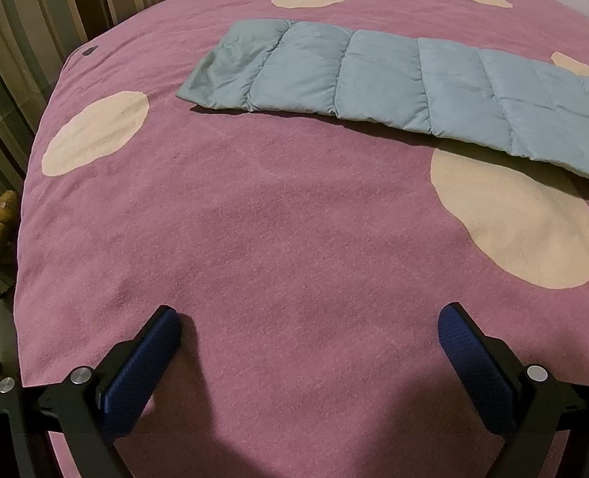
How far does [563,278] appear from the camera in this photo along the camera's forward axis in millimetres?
100

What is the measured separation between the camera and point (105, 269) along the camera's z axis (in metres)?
0.128

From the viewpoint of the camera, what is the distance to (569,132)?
0.447 ft

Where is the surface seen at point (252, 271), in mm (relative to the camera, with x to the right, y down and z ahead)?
(-16, 13, 121)

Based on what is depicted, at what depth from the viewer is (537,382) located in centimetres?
5.6

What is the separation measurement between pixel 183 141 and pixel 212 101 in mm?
35

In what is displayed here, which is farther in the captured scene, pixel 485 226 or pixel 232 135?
pixel 232 135

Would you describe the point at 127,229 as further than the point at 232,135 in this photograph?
No

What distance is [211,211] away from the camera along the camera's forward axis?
0.139 m

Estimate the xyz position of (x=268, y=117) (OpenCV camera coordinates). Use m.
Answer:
(-0.016, -0.071, 0.173)

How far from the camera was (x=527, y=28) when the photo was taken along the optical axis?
0.263 m

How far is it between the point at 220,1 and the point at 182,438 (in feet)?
1.742

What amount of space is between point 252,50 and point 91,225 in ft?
0.539

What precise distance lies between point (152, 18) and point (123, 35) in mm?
66

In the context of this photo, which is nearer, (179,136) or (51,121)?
(179,136)

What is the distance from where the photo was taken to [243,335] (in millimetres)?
108

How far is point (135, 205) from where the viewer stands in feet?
0.484

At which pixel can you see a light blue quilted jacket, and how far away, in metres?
(436, 92), 0.162 metres
